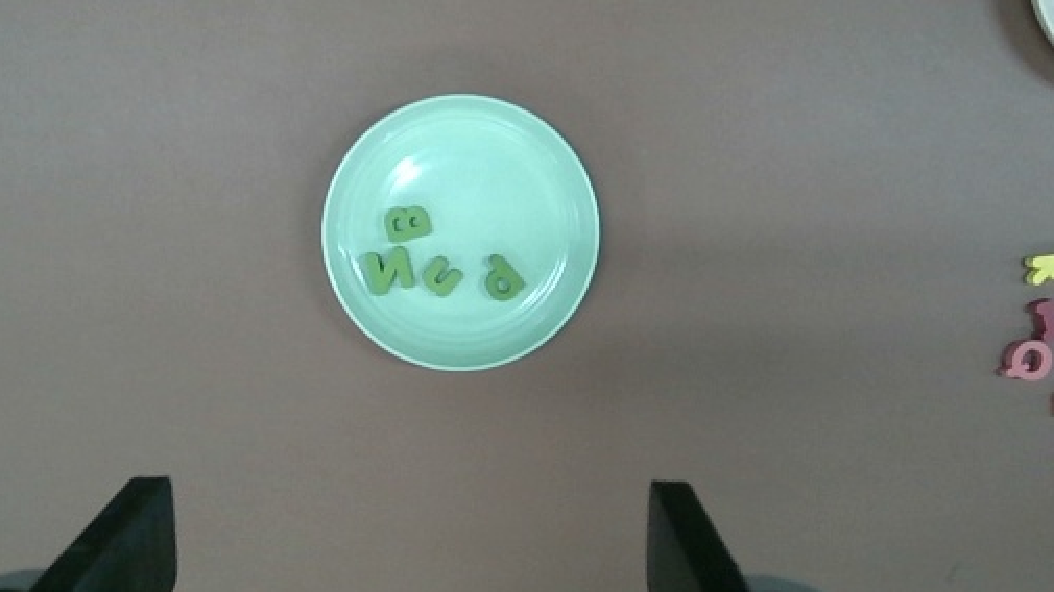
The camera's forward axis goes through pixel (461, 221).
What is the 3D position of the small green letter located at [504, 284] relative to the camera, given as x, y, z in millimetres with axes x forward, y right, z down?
605, 32, 47
